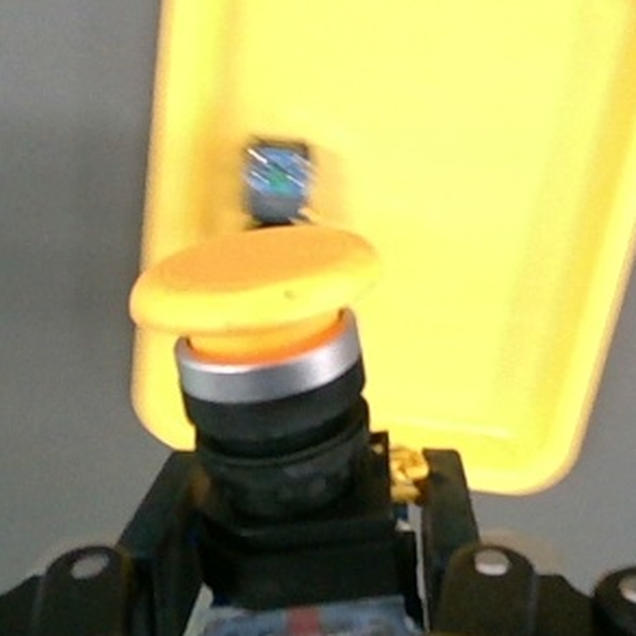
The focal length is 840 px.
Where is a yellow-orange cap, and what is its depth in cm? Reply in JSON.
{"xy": [250, 296], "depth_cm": 13.0}
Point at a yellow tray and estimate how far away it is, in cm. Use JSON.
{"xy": [472, 66], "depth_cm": 46.2}
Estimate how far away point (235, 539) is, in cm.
13.6
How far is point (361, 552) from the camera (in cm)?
13.2
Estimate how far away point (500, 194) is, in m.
0.487
